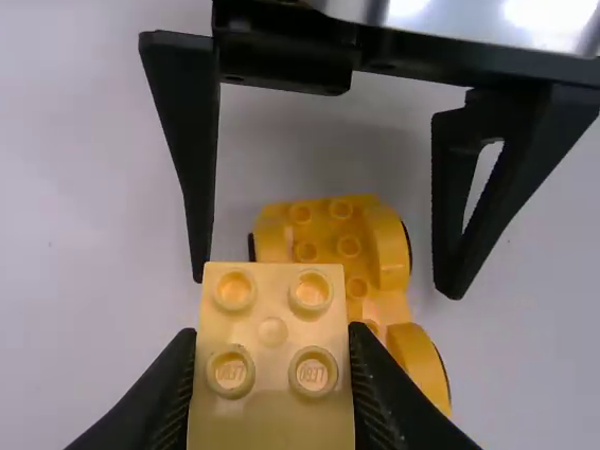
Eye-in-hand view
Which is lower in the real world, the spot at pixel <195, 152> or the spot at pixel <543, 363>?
the spot at pixel <543, 363>
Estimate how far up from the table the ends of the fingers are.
73 millimetres
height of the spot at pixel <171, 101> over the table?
84 millimetres
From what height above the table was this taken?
173 millimetres
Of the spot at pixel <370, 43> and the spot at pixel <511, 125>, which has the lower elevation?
the spot at pixel <511, 125>
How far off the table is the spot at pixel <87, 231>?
0 millimetres
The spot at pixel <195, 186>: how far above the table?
62 millimetres
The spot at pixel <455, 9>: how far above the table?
119 millimetres
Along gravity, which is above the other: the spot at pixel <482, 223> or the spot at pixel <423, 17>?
the spot at pixel <423, 17>
